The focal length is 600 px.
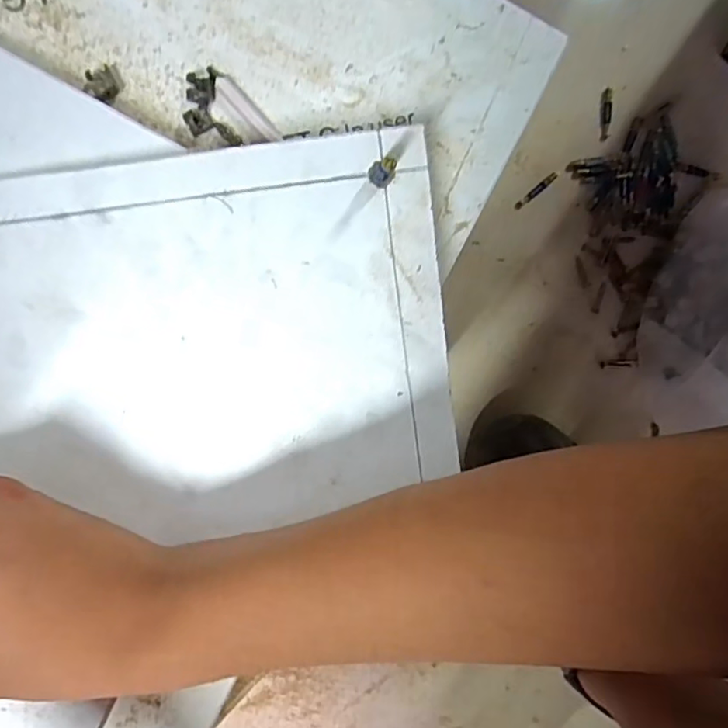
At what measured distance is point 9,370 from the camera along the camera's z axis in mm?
275

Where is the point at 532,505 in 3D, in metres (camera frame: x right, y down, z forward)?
(0.054, 0.045, 0.192)

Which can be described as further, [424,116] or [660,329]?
[660,329]

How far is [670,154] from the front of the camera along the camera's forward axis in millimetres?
512

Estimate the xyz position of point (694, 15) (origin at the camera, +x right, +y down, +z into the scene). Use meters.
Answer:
(0.274, -0.289, 0.499)

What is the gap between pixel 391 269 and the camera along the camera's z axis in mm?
277

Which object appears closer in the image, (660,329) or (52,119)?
(52,119)

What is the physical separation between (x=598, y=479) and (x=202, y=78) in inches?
9.87

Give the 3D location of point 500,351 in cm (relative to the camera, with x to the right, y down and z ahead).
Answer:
(12.3, -1.2, 54.3)

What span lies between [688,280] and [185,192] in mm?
416

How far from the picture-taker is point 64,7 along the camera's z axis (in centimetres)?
28.5

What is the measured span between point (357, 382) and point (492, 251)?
0.965 feet

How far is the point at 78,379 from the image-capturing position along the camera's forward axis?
27.8cm

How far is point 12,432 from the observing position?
0.913 feet

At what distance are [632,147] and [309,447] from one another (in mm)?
409

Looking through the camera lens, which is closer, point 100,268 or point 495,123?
point 100,268

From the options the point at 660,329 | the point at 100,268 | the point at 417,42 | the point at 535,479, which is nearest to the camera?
the point at 535,479

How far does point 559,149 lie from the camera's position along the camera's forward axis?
1.687 feet

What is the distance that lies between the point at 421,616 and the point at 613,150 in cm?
45.5

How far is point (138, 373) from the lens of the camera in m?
0.278

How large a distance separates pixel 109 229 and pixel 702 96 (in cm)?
49.6

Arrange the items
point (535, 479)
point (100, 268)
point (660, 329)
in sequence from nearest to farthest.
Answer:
point (535, 479), point (100, 268), point (660, 329)

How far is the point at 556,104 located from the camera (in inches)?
19.90
